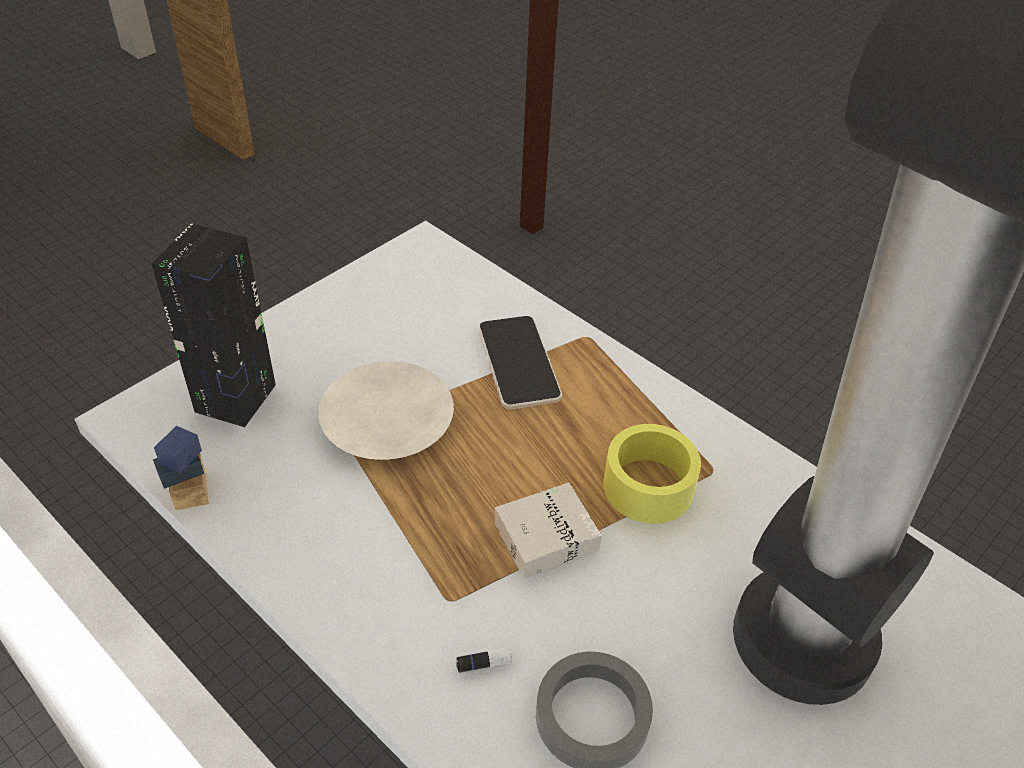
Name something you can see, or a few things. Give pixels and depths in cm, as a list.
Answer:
- battery [483,660]: 90.3 cm
- box [216,322]: 99.7 cm

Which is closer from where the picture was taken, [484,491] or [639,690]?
[639,690]

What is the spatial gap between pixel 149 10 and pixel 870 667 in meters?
3.324

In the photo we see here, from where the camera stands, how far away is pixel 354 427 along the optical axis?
1.107 meters

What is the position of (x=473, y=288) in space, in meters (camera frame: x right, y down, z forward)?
(-0.051, -0.125, 1.292)

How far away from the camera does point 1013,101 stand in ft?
1.389

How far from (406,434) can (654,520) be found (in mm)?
290

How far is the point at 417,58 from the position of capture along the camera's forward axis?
10.511 feet

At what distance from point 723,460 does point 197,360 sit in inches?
22.99

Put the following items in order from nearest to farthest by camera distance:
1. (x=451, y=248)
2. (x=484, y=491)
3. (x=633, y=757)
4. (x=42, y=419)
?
(x=633, y=757)
(x=484, y=491)
(x=451, y=248)
(x=42, y=419)

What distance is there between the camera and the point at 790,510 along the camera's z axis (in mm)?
823

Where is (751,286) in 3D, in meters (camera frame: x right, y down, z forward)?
(0.593, -0.242, 2.441)

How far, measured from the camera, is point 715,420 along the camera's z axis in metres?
1.140

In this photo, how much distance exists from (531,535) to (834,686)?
12.22 inches

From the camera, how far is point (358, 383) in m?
1.145

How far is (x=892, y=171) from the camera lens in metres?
2.824

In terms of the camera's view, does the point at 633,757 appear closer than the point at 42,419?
Yes

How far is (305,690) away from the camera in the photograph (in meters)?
1.656
